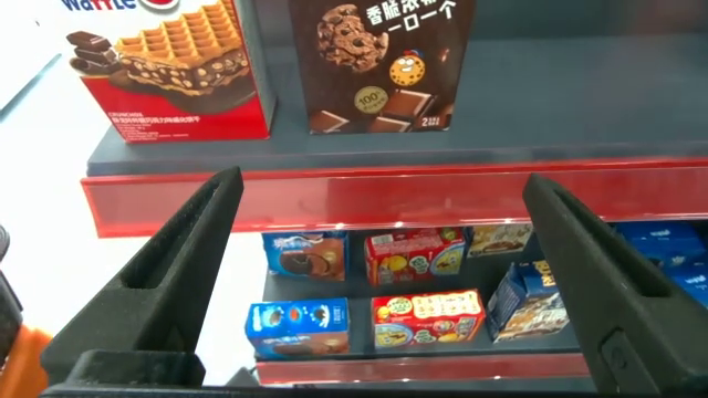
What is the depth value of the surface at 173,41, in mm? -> Approx. 190 millimeters.
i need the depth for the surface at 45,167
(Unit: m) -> Approx. 1.513 meters.
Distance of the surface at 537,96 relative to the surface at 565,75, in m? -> Approx. 0.041 meters.
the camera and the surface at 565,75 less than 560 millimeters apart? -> Yes.
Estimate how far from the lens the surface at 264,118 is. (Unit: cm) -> Approx. 23.1 centimeters.
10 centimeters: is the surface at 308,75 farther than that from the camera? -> Yes.
